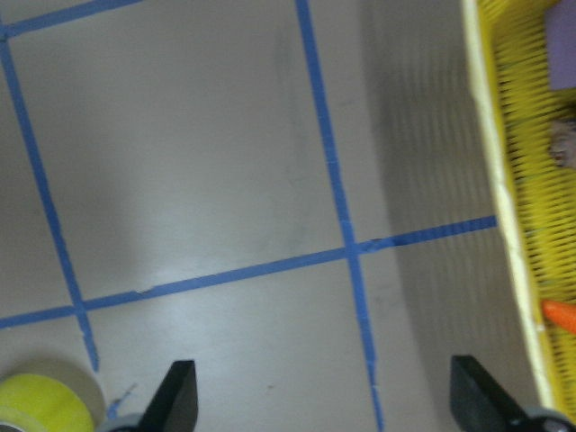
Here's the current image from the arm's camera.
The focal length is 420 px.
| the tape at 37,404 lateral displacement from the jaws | 0.224 m to the left. |
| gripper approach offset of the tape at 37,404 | 0.172 m. |
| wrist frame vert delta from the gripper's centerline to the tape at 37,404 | 0.117 m down. |
